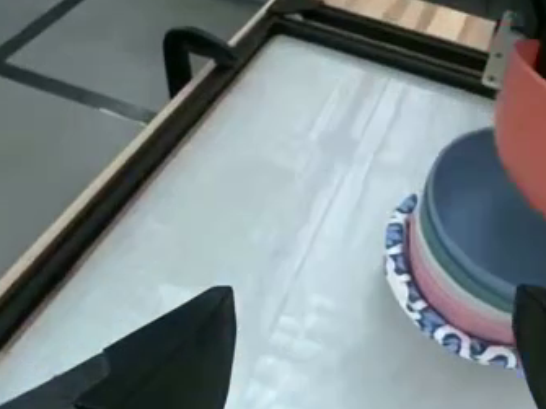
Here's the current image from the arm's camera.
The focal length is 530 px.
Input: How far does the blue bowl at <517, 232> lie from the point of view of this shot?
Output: 38.9cm
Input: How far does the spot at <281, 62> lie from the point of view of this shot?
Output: 70.9cm
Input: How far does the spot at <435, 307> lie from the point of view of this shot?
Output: 39.6cm
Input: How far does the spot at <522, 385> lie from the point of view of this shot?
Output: 41.7cm
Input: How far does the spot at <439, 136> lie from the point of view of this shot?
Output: 62.1cm
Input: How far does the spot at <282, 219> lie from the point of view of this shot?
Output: 53.1cm
